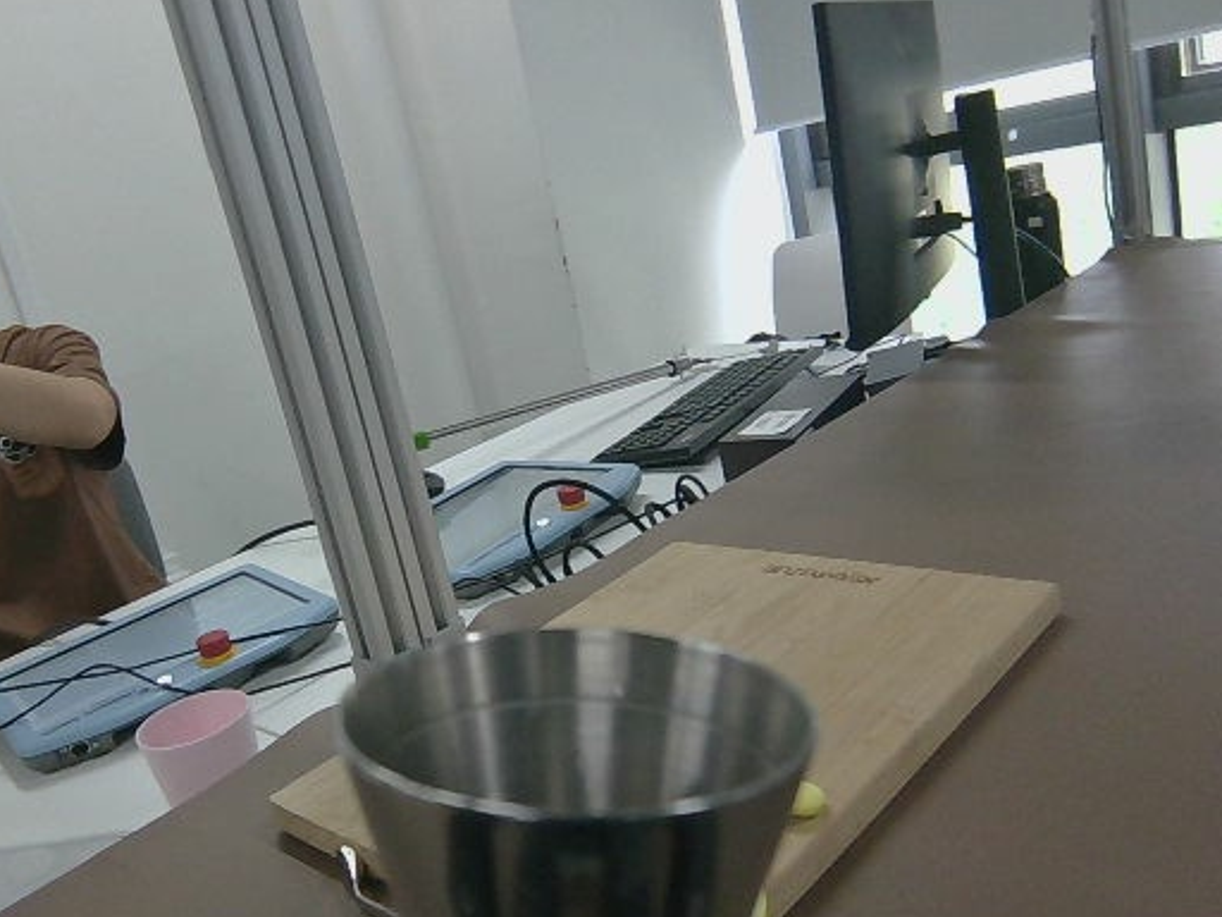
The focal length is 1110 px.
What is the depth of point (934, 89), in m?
1.295
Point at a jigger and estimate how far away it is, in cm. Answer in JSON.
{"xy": [540, 851], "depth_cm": 21.5}
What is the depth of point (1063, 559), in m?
0.614
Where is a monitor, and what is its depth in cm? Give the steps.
Pixel: (891, 137)
Edges: (901, 1), (931, 286)
Apparent size = sqrt((931 - 901)^2 + (286 - 1)^2) = 287 px
Real size: about 30.9 cm
Depth = focal length * real size / apparent size = 1110 * 30.9 / 287 = 119.5 cm
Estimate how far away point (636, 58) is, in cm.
269.4
